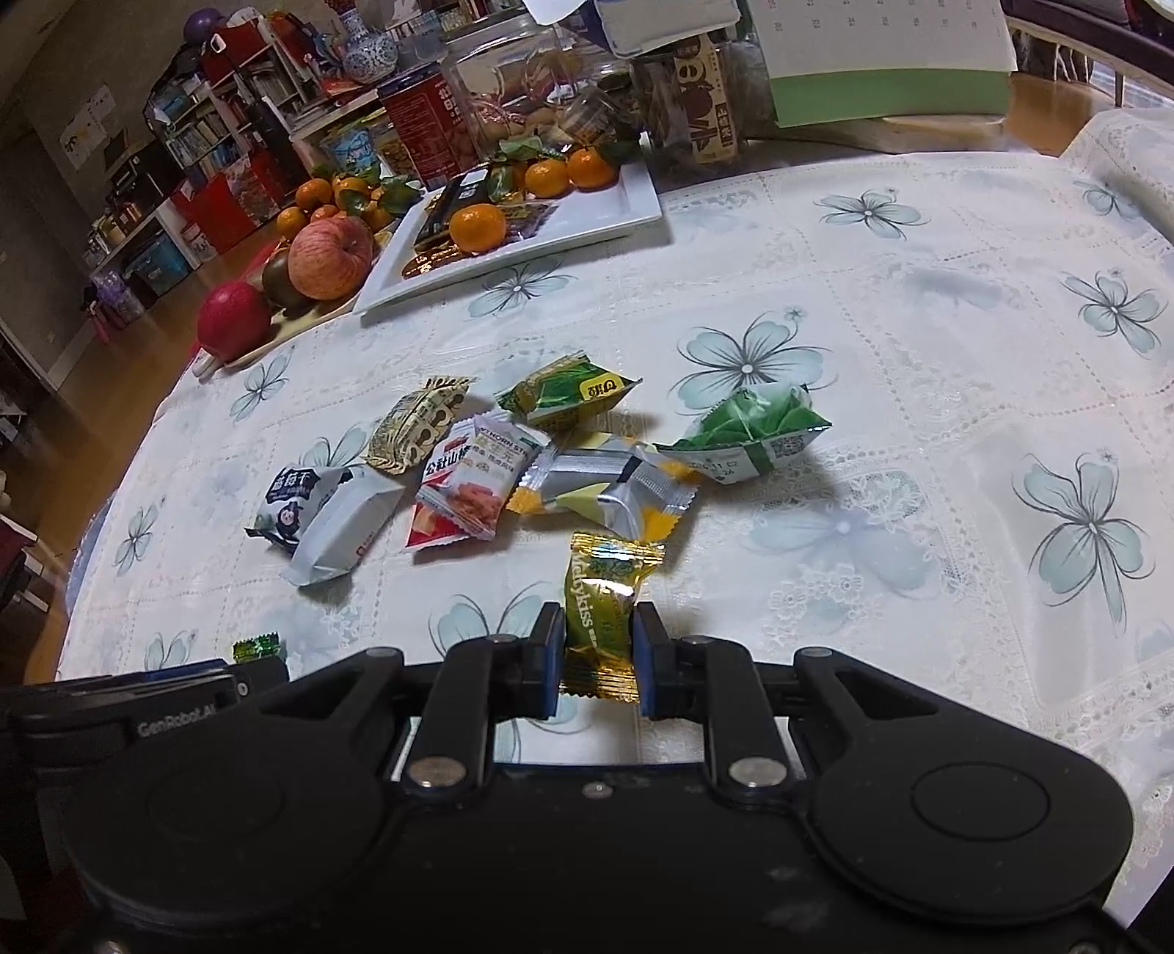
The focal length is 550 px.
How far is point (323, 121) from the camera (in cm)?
175.9
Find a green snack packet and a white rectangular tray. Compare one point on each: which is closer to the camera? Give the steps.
Green snack packet: at (760, 425), depth ≈ 20.2 cm
White rectangular tray: at (637, 203), depth ≈ 35.5 cm
Comparison: 20.2 < 35.5
Closer to the camera: green snack packet
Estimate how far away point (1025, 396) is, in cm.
20.0
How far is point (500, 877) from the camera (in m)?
0.04
